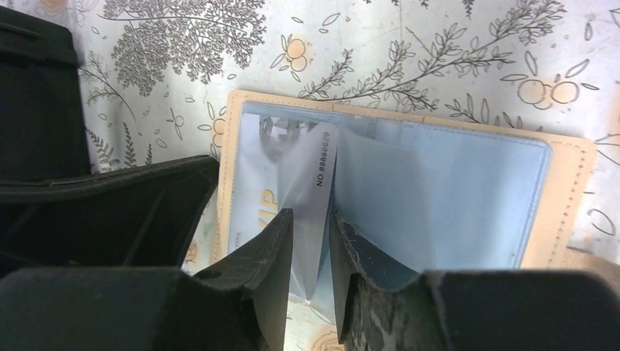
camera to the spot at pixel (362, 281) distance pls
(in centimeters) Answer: around 6.7 centimeters
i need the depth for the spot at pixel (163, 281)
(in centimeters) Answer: around 3.3 centimeters
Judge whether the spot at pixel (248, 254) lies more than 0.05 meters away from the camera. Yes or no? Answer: yes
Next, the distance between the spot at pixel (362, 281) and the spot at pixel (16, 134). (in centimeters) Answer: around 23.2 centimeters
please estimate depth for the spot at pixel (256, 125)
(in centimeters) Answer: around 16.0 centimeters
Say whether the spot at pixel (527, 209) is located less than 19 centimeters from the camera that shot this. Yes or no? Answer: yes
